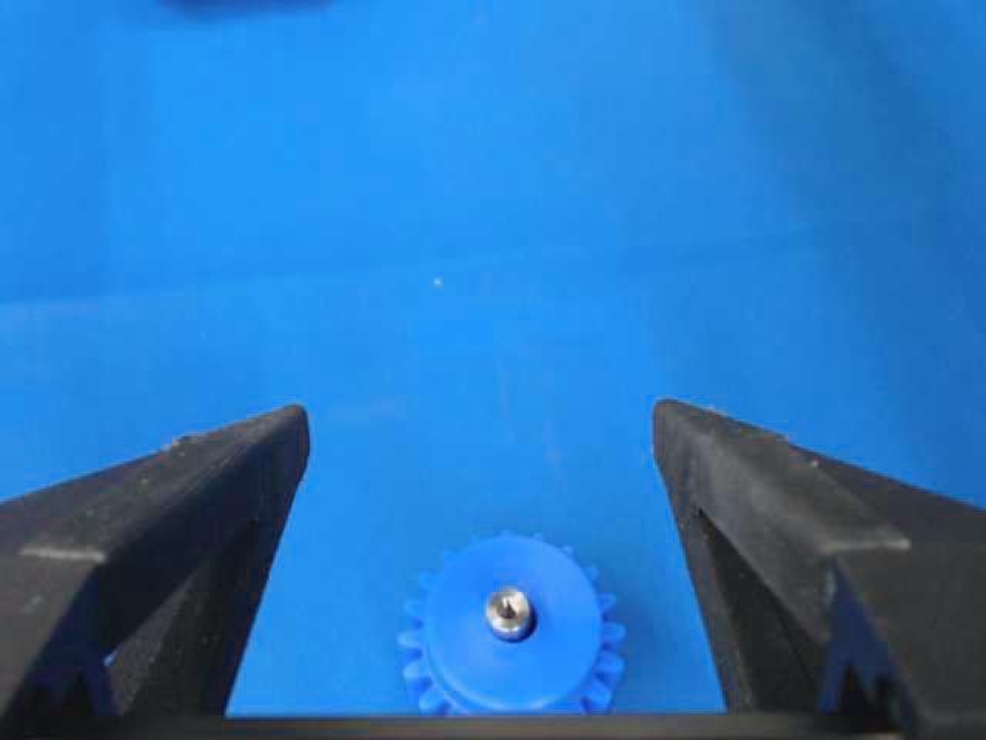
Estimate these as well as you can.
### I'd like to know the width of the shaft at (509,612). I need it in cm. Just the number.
1.3

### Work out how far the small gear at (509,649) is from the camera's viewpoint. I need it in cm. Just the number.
26.7

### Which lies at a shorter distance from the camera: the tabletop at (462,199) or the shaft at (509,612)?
shaft

